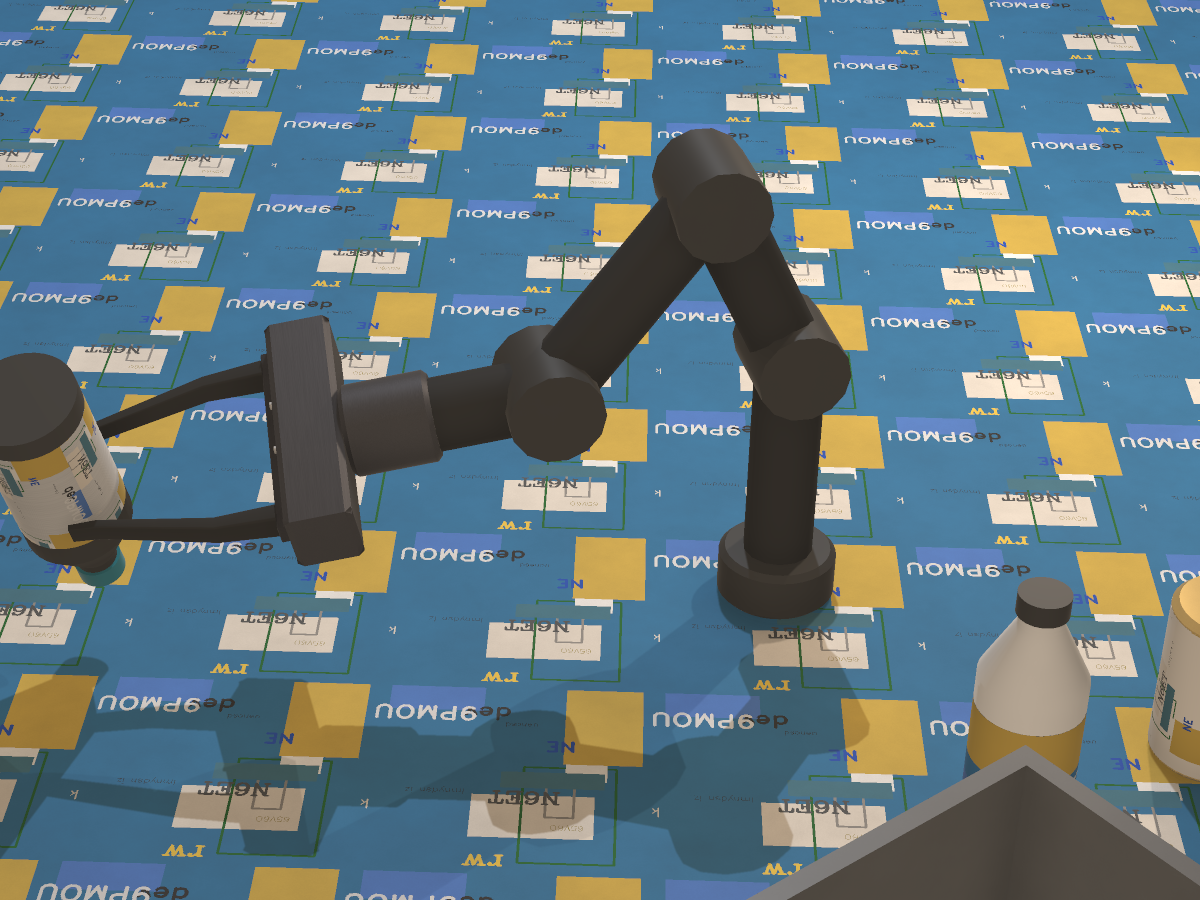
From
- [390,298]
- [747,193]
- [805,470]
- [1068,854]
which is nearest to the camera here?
[1068,854]

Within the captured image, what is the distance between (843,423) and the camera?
1808 millimetres

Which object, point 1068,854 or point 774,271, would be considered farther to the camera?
point 774,271

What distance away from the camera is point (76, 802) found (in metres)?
1.429

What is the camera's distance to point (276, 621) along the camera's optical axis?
1584mm

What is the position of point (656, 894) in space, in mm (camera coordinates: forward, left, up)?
(1372, -32, -251)

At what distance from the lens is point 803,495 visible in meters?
1.565

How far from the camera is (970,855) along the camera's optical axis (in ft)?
3.978

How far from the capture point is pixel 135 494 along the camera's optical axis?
1.708m

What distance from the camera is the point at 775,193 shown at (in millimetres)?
2135

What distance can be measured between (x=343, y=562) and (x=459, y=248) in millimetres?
466

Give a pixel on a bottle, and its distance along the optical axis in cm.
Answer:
[58, 467], 140.4 cm

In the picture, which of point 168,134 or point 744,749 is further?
point 168,134

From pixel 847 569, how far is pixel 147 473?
1.649 ft

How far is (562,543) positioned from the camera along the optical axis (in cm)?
166.7

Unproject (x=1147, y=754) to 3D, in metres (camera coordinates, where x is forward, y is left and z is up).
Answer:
(1.486, -0.336, -0.187)

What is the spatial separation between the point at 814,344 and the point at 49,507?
471 mm

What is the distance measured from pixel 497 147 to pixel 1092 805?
45.80 inches
